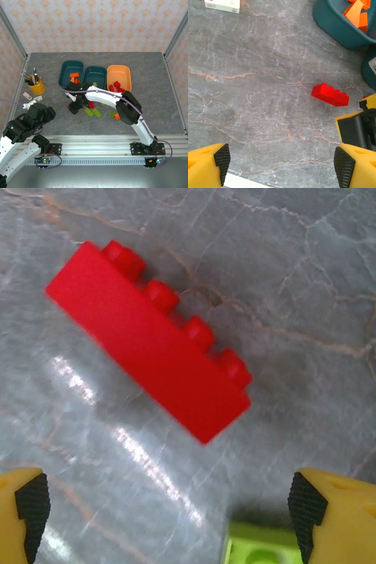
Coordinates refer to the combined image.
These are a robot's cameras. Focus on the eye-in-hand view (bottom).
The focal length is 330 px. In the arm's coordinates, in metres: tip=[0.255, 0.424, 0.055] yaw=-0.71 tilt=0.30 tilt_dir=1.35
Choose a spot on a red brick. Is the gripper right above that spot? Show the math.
Red brick: pixel (147, 358)
Spot straight below the gripper: (181, 433)
Gap right in the image: about -0.006 m
Gap up in the image: about 0.036 m
Image right, in the arm's axes = (cos(yaw), sin(yaw)) = (cos(-0.71), sin(-0.71)) = (0.758, -0.652)
Image up, in the arm's axes = (-sin(yaw), cos(yaw)) = (0.652, 0.758)
Move = gap right * image right + gap up * image up = -0.006 * (0.758, -0.652) + 0.036 * (0.652, 0.758) = (0.019, 0.031) m
Target = tip + move = (0.255, 0.424) + (0.019, 0.031) = (0.274, 0.455) m
Distance to move = sqrt(0.019^2 + 0.031^2) = 0.036 m
Lined up (within 0.02 m)? 0.036 >= 0.02, so no
